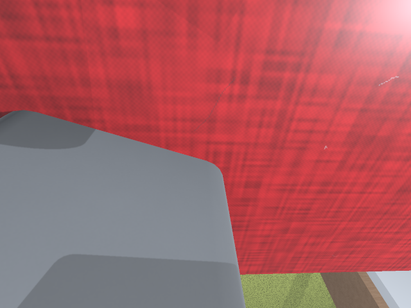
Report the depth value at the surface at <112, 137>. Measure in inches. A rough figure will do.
4 inches
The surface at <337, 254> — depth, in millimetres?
183 millimetres
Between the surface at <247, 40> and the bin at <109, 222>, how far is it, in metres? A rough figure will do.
0.08 metres
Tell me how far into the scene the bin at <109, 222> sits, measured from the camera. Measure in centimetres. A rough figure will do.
7 centimetres
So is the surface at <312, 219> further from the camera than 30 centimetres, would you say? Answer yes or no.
No
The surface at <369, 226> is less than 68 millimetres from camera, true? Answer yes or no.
No
